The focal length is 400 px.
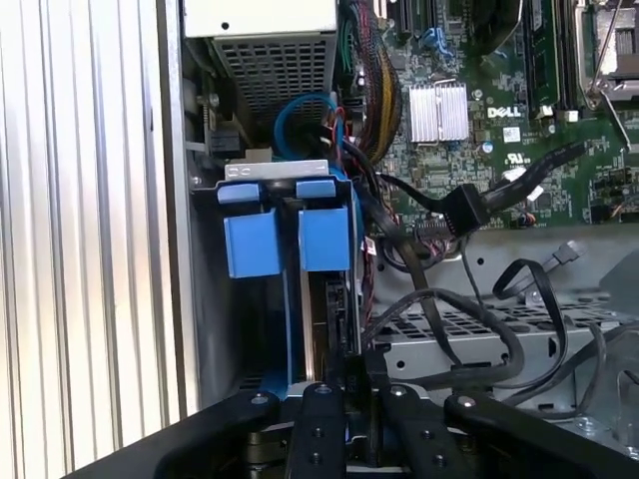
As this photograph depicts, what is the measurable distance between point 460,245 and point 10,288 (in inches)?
14.38

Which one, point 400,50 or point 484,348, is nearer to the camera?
point 484,348

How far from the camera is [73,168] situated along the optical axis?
320 millimetres

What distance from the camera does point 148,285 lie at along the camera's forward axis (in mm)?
322

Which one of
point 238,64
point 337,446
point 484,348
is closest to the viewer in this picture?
point 337,446

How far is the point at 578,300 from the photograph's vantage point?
0.317 m

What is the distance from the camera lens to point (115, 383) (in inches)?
12.60

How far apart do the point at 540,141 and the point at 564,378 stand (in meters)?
0.184

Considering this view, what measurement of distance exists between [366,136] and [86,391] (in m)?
0.298

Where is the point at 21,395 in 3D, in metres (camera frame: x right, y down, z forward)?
(-0.242, 0.123, 0.316)

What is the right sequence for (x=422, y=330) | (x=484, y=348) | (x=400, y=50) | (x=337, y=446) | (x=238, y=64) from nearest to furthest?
(x=337, y=446) < (x=238, y=64) < (x=484, y=348) < (x=422, y=330) < (x=400, y=50)

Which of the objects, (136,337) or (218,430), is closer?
(218,430)

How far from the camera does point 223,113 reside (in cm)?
19.5

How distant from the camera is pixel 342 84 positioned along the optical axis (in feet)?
0.981

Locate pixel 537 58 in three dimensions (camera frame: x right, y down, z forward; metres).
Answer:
(0.163, -0.140, 0.293)

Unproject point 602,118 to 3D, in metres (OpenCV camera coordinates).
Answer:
(0.222, -0.099, 0.307)

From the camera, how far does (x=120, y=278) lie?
12.63 inches

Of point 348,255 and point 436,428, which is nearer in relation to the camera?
point 436,428

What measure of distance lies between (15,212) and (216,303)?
0.235 metres

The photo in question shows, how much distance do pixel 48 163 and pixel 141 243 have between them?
10.0cm

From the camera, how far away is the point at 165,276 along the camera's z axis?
0.322m

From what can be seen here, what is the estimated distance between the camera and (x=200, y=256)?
6.67 inches

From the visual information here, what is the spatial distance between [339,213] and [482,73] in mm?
217
